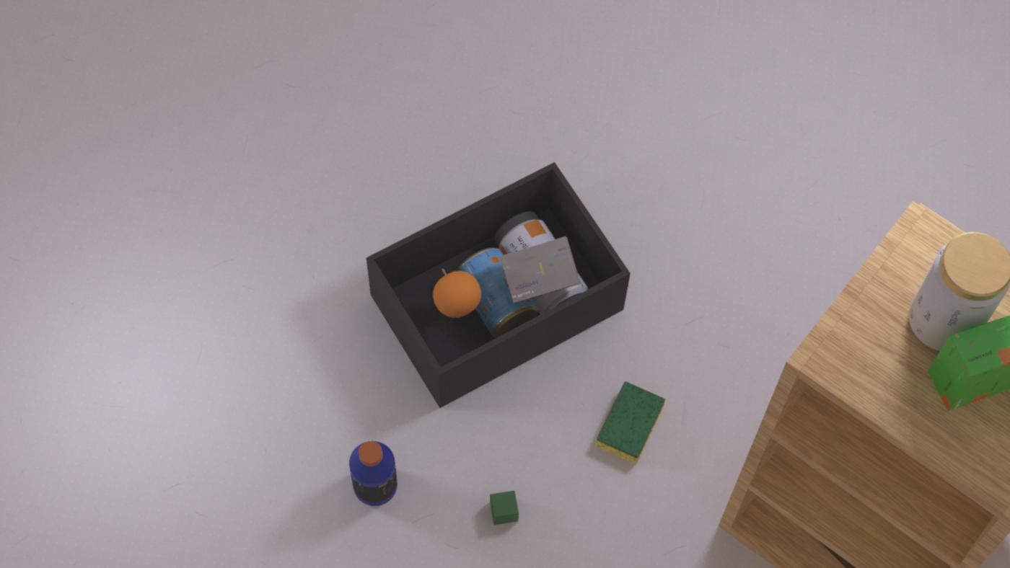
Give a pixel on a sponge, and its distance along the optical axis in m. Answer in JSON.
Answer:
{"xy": [630, 422], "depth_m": 2.417}

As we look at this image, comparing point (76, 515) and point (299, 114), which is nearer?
point (76, 515)

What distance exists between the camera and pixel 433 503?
2394 millimetres

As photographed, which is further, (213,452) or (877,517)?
(213,452)

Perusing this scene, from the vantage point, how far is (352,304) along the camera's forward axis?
8.263 feet

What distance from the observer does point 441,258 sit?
253.2 cm

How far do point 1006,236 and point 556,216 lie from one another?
65.5 cm

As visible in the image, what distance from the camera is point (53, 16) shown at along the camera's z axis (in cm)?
271.7

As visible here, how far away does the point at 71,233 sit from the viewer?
2.559 metres

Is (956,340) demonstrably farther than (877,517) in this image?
No

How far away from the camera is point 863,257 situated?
2.565m

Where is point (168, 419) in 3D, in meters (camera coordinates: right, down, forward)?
(-0.462, 0.186, 2.439)

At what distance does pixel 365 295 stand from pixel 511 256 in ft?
0.797

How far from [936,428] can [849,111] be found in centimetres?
92.4

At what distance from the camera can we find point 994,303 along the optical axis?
177.8 centimetres

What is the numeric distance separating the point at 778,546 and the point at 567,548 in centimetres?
28.1

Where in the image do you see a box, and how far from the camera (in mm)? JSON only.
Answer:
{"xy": [539, 269], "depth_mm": 2406}

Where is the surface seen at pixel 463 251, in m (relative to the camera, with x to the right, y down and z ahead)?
(-0.060, -0.046, 2.554)

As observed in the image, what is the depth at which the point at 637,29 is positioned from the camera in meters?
2.727
